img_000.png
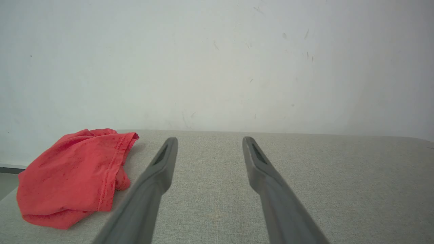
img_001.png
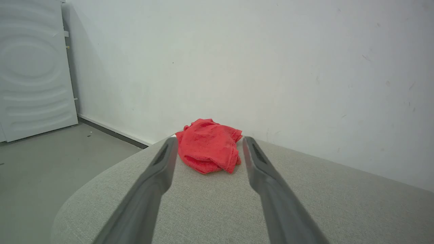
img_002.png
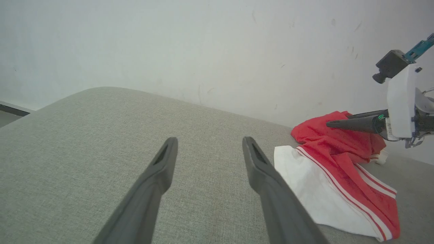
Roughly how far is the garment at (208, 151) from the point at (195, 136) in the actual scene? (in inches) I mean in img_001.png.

approx. 1.9 in

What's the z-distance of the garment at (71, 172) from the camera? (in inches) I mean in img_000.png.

approx. 10.1 in

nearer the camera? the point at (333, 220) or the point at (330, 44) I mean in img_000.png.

the point at (333, 220)

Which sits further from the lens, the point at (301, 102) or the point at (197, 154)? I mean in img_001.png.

the point at (301, 102)

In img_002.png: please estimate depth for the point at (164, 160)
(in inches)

approx. 3.3 in

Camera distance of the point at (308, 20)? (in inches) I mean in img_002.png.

approx. 15.8 in

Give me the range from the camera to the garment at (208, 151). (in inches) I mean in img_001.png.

approx. 14.5 in

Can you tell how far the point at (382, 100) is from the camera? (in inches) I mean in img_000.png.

approx. 20.9 in

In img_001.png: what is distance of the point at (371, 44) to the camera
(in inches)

approx. 18.6 in

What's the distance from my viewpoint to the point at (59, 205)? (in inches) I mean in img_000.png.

approx. 8.3 in

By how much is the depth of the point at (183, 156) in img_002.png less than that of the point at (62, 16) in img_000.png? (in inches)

7.9 in

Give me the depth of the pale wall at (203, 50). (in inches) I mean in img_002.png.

approx. 19.0 in

